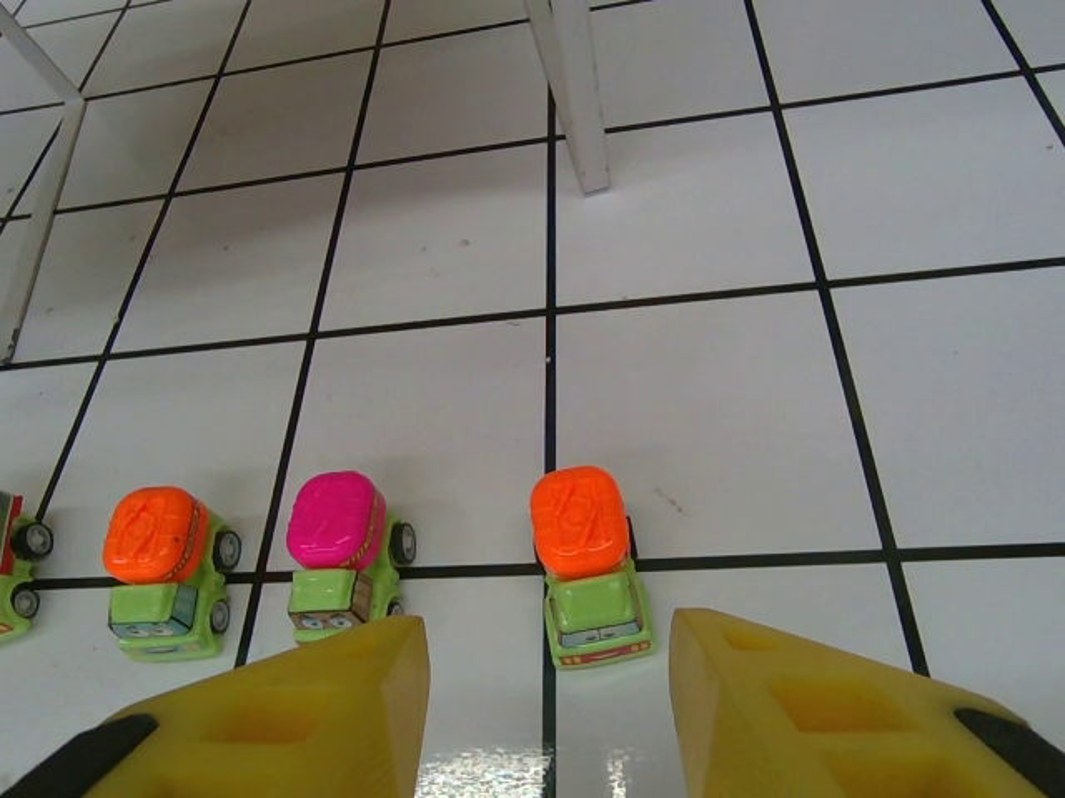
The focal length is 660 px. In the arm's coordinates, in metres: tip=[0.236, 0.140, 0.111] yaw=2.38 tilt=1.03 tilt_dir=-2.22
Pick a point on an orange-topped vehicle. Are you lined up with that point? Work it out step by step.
Orange-topped vehicle: pixel (168, 547)
Spot straight below the gripper: (619, 727)
Offset right in the picture ~ -0.127 m
Offset up in the picture ~ 0.049 m
Picture right, in the arm's axes = (cos(yaw), sin(yaw)) = (cos(2.38), sin(2.38)) = (-0.724, 0.690)
Picture up, in the arm's axes = (-sin(yaw), cos(yaw)) = (-0.690, -0.724)
Move = offset right * picture right + offset up * picture up = -0.127 * (-0.724, 0.690) + 0.049 * (-0.690, -0.724) = (0.058, -0.123) m
New position = tip + move = (0.236, 0.140) + (0.058, -0.123) = (0.294, 0.017) m
Distance to move = sqrt(0.058**2 + (-0.123)**2) = 0.136 m
Lined up (within 0.02 m)? 0.136 >= 0.02, so no
